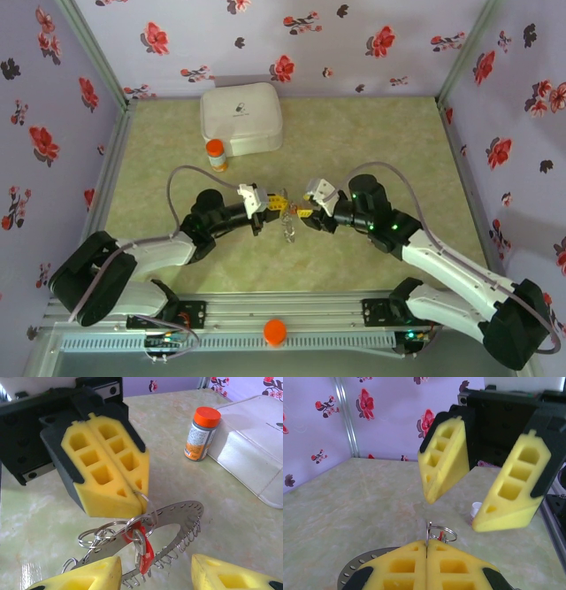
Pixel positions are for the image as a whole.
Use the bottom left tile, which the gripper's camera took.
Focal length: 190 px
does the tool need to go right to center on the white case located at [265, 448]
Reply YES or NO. YES
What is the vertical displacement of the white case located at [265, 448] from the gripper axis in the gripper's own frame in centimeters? 0.1 cm up
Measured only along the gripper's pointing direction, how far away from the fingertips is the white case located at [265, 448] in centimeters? About 27.7 cm
